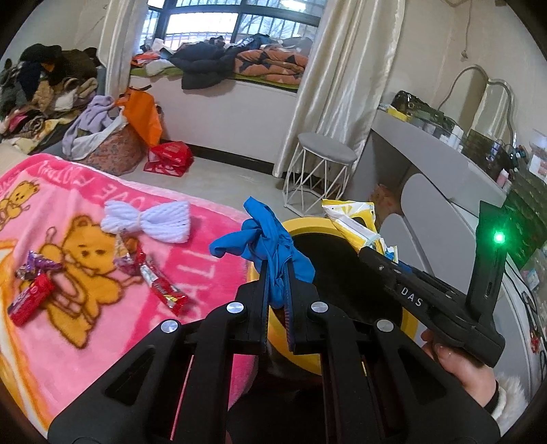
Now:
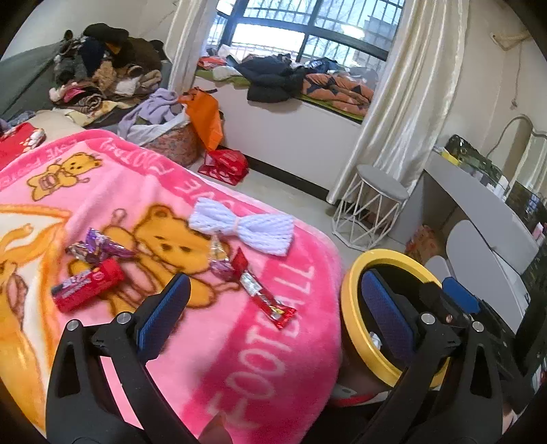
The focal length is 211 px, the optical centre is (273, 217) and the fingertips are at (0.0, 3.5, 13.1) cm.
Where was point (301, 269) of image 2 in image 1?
[205, 253]
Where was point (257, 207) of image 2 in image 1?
[168, 198]
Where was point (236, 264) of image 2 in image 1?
[137, 258]
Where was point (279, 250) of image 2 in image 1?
[177, 237]
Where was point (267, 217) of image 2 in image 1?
[165, 206]
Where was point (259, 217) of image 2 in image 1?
[157, 208]
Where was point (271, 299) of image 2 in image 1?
[167, 287]
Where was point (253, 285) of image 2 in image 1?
[149, 276]
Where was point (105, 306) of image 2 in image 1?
[45, 315]
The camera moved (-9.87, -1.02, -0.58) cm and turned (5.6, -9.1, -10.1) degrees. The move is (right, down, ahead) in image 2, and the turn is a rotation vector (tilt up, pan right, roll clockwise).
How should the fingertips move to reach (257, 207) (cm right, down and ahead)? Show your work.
Same point in image 1: (168, 198)
Lens distortion: too large to triangulate
Estimated depth ≈ 37.2 cm
Right of the camera = (x − centre x) × depth / focal length = (257 − 273) × 37.2 / 211 = -2.8 cm
Down from the camera = (y − centre y) × depth / focal length = (207 − 217) × 37.2 / 211 = -1.8 cm
From the fingertips = (right, down, depth) − fingertips = (-2.8, -1.8, 37.2) − (0.0, 3.5, 13.1) = (-2.8, -5.3, 24.1) cm
Between the fingers? no
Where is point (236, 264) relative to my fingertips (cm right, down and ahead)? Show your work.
Same point in image 1: (137, 258)
Lens distortion: too large to triangulate
Estimated depth ≈ 24.8 cm
Right of the camera ≈ -4.5 cm
Down from the camera ≈ 5.6 cm
From the fingertips = (right, down, depth) − fingertips = (-4.5, 5.6, 24.8) − (0.0, 3.5, 13.1) = (-4.5, 2.1, 11.7) cm
Between the fingers? no
